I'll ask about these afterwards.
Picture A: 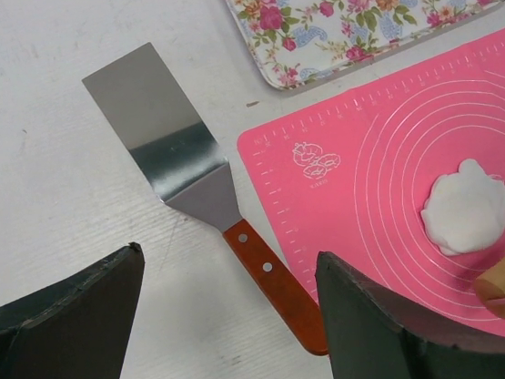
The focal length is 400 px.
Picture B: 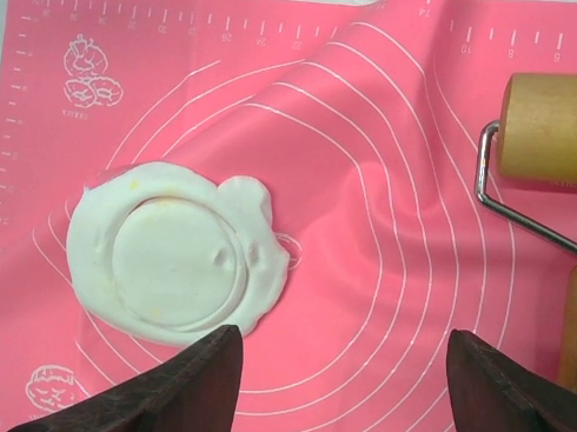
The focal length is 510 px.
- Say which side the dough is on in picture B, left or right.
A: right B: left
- B
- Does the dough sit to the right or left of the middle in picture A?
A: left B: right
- B
